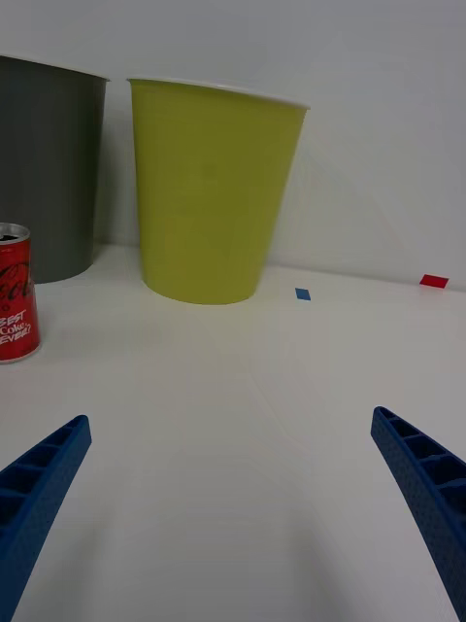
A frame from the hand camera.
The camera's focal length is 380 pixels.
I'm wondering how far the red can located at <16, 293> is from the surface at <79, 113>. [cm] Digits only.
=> 22.0
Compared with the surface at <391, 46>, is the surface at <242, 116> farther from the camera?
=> No.
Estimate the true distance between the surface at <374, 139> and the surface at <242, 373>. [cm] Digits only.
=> 40.1
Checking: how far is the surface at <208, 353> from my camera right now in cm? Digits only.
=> 37.1
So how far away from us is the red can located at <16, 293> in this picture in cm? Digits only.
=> 29.0
